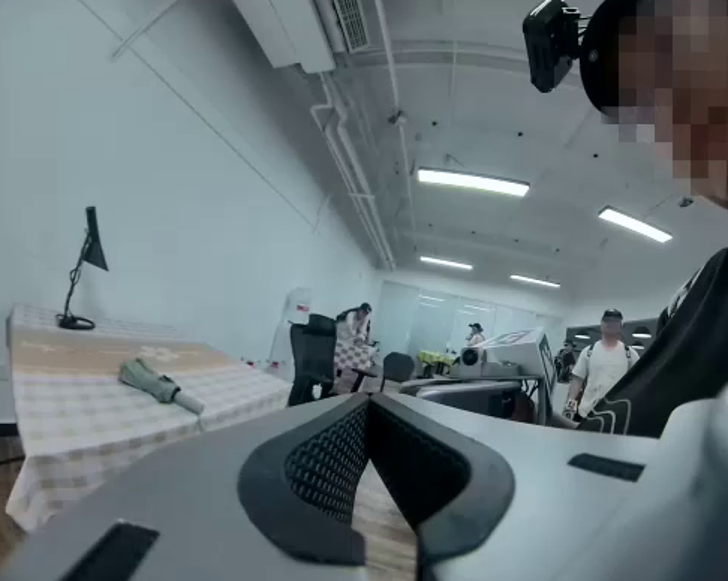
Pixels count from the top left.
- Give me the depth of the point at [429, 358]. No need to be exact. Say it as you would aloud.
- fifteen feet
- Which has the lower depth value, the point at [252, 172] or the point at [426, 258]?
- the point at [252, 172]
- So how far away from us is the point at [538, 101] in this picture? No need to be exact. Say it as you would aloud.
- five feet
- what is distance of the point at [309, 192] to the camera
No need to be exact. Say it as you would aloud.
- eight feet
